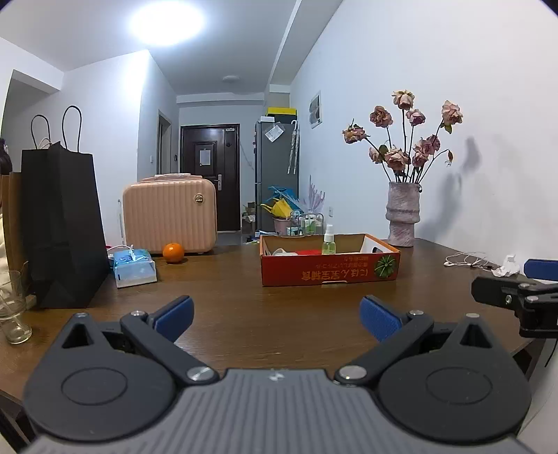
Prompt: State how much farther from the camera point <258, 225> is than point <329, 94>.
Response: 1.500 metres

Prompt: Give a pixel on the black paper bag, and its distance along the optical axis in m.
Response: <63, 227>, 0.376 metres

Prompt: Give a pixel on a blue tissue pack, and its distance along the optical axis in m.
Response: <134, 267>, 0.540 metres

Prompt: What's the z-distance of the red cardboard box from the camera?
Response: 0.571 metres

